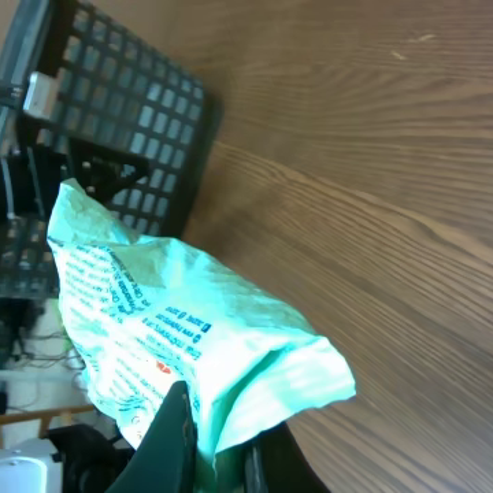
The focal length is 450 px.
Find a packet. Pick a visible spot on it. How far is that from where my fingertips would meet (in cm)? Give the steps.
Where the fingertips would meet: at (219, 407), depth ≈ 9.5 cm
Packet: at (171, 321), depth ≈ 9.8 cm
Forward = object depth − fingertip depth = 9.8 − 9.5 = 0.3 cm
Right of the fingertips ≈ -1.1 cm
Down from the fingertips ≈ -1.8 cm
Total distance = √(forward² + right² + down²) = √(0.3² + (-1.1)² + (-1.8)²) = 2.1 cm
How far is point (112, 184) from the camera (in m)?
0.403
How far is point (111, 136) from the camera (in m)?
0.567
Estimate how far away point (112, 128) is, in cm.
56.6
